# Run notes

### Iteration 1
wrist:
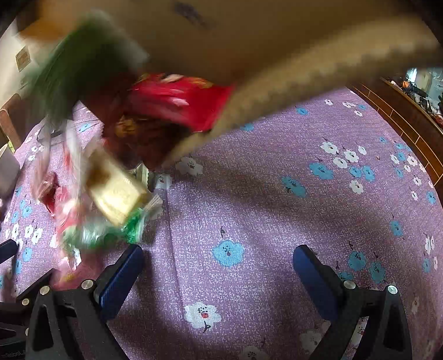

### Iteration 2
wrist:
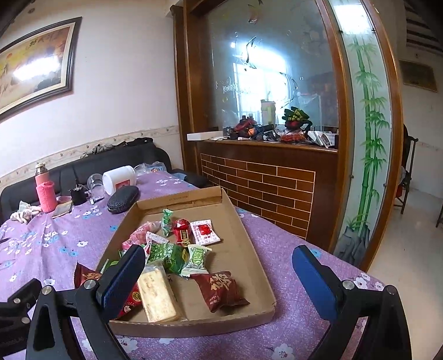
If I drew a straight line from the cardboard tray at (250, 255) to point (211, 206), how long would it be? 19.9 cm
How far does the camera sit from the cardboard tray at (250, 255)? 21.1 cm
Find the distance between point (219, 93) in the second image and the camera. 137.9 cm
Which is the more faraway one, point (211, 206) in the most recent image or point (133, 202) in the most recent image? point (133, 202) in the most recent image
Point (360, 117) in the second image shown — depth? 61.4 cm
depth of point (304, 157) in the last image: 77.0 cm
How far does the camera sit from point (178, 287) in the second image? 18.8 cm
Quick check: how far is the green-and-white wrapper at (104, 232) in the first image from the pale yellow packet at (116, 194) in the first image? 2.9 cm
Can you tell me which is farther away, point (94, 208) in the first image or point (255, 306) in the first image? point (94, 208) in the first image
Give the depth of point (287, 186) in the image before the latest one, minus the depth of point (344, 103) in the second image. -41.8 cm
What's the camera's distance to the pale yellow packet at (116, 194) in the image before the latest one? 11.2 cm
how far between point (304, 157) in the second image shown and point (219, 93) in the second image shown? 95.4 cm
